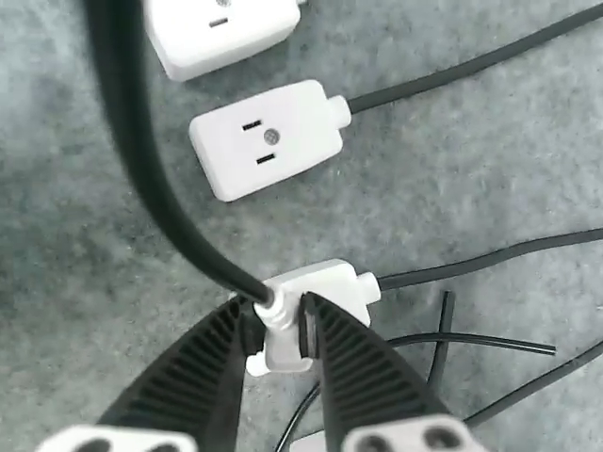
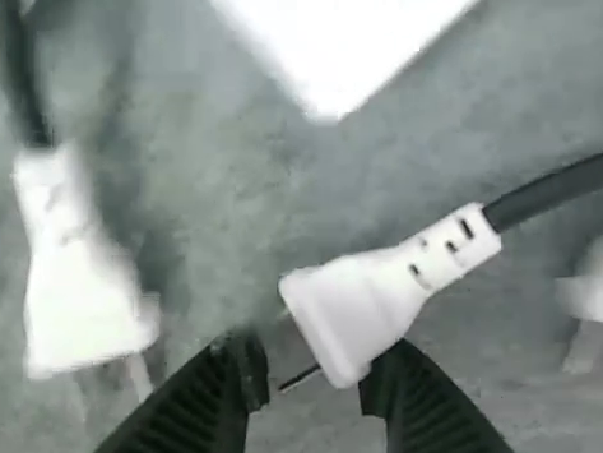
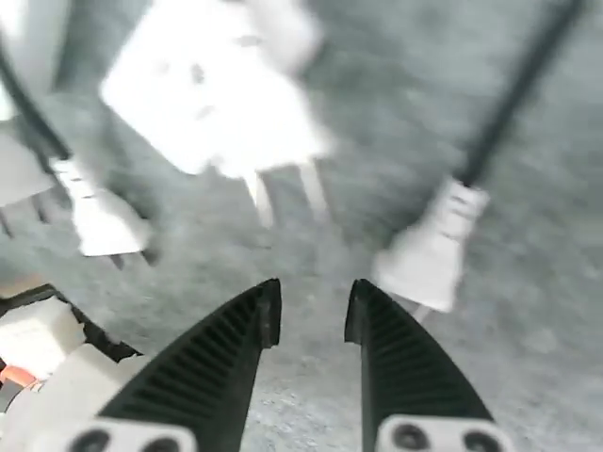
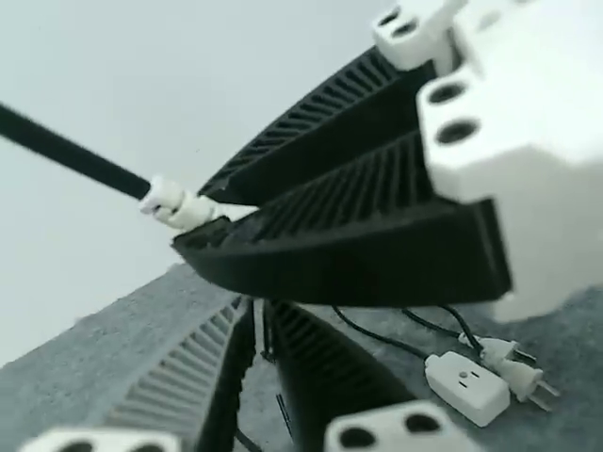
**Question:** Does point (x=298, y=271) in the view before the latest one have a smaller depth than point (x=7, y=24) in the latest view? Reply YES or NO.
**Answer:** YES.

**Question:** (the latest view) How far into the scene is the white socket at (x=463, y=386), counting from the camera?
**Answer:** Approximately 28.7 cm.

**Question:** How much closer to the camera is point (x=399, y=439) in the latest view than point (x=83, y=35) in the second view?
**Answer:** 4.2 cm.

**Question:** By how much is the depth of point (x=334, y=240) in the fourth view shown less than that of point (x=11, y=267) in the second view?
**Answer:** 5.6 cm.

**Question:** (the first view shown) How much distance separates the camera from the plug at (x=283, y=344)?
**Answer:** Approximately 12.3 cm.

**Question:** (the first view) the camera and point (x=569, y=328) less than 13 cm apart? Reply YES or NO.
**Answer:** NO.

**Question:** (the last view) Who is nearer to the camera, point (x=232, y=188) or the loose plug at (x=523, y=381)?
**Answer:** Point (x=232, y=188).

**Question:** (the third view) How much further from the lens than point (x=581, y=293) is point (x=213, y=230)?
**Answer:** Approximately 2.3 cm.

